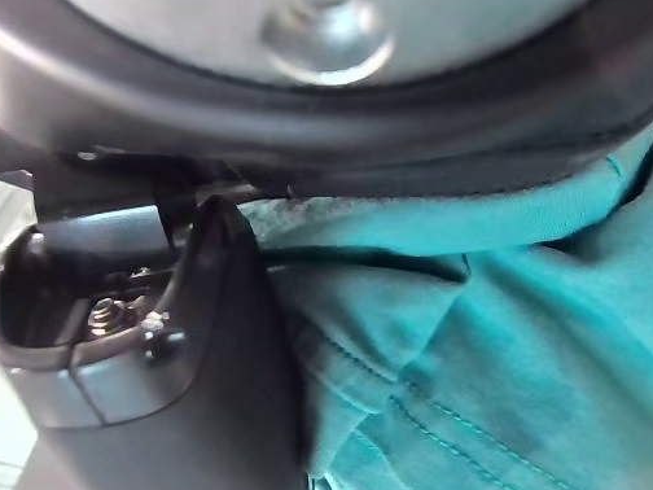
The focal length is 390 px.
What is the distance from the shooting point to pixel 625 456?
0.082 meters

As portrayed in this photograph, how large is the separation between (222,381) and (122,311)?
0.063ft

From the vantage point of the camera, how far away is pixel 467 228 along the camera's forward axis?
0.080 metres

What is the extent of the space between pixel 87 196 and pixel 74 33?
23 millimetres

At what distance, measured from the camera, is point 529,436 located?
86mm

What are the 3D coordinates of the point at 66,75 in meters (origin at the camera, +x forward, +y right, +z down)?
(0.048, -0.032, -0.021)

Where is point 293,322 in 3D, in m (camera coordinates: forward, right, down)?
(0.086, -0.007, 0.017)

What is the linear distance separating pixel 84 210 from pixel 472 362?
82 mm

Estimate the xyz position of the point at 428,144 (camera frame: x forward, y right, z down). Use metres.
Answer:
(0.055, 0.014, -0.014)

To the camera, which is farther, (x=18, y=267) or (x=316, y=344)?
(x=316, y=344)

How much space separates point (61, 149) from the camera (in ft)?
0.196

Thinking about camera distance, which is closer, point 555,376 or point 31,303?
point 31,303

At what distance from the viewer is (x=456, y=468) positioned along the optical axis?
0.282 ft

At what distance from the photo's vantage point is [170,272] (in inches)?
2.46

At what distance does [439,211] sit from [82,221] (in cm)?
6.3

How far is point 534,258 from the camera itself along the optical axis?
0.086m

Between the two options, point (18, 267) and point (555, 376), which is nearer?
point (18, 267)

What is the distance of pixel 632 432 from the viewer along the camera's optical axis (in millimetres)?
84

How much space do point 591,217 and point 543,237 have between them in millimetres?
11

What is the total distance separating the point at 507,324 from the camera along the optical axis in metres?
0.088

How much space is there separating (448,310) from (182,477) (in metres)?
0.062
